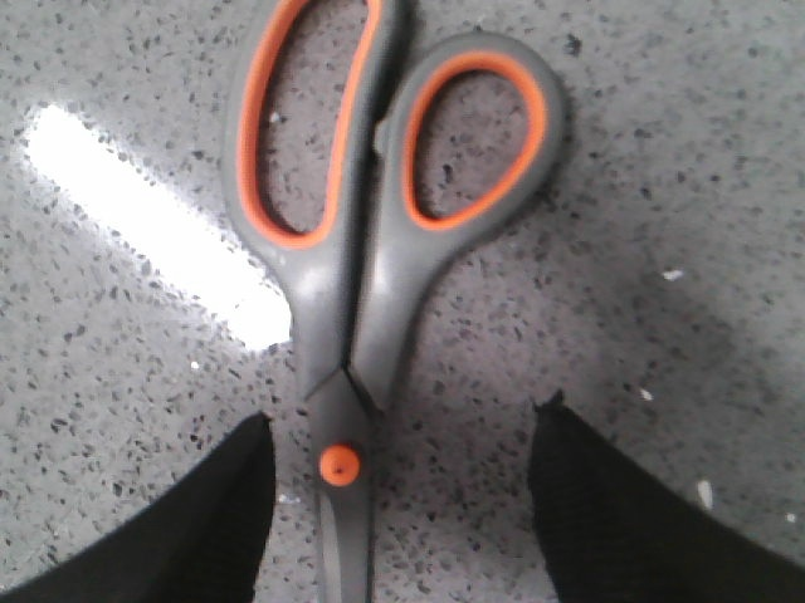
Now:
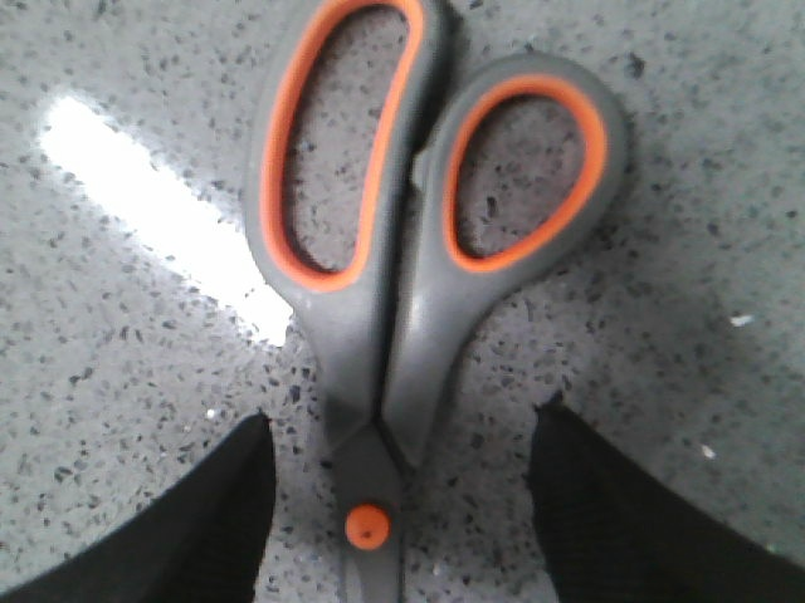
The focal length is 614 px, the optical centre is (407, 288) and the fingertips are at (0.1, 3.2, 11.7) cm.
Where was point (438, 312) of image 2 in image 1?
[400, 267]
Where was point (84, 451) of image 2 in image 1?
[79, 403]
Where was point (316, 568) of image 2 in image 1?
[294, 508]
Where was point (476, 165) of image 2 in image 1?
[432, 135]
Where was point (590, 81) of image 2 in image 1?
[532, 58]
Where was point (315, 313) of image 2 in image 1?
[288, 269]
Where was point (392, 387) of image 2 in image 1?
[360, 338]
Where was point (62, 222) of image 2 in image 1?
[54, 190]
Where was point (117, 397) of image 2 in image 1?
[108, 352]
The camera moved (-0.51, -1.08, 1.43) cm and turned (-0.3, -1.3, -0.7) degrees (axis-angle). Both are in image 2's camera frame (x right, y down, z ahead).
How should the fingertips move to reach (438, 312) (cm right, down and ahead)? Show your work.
In image 1: (400, 267)
Lens distortion: small
With the camera's turn undone = (400, 267) rotated by (0.3, 1.3, 0.7) degrees = (414, 264)
Shift in y = 264 - 312 = -48 px
Pixels from centre = 264 - 288 = -24 px
Depth = (focal length * move down - pixels from centre * move ahead) / shift = (614 * (-1.08) - (-24) * 1.43) / (-48) = (-663.12 - (-34.32)) / (-48) = -628.8 / (-48) = 13.1 cm
Right of the camera = (x - centre x) * depth / focal length = (438 - 407) * 13.1 / 614 = 0.7 cm
Down from the camera = (y - centre y) * depth / focal length = (312 - 288) * 13.1 / 614 = 0.5 cm
From the fingertips = (right, down, depth) - fingertips = (0.7, 0.5, 13.1) - (0.1, 3.2, 11.7) = (0.6, -2.7, 1.4) cm
Between the fingers? no
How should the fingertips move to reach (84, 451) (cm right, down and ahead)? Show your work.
In image 1: (79, 403)
Lens distortion: small
With the camera's turn undone = (79, 403) rotated by (0.3, 1.3, 0.7) degrees = (96, 394)
Shift in y = 394 - 451 = -57 px
Pixels from centre = 394 - 288 = 106 px
Depth = (focal length * move down - pixels from centre * move ahead) / shift = (614 * (-1.08) - 106 * 1.43) / (-57) = (-663.12 - 151.58) / (-57) = -814.7 / (-57) = 14.3 cm
Right of the camera = (x - centre x) * depth / focal length = (84 - 407) * 14.3 / 614 = -7.5 cm
Down from the camera = (y - centre y) * depth / focal length = (451 - 288) * 14.3 / 614 = 3.8 cm
From the fingertips = (right, down, depth) - fingertips = (-7.5, 3.8, 14.3) - (0.1, 3.2, 11.7) = (-7.6, 0.6, 2.6) cm
Between the fingers? no
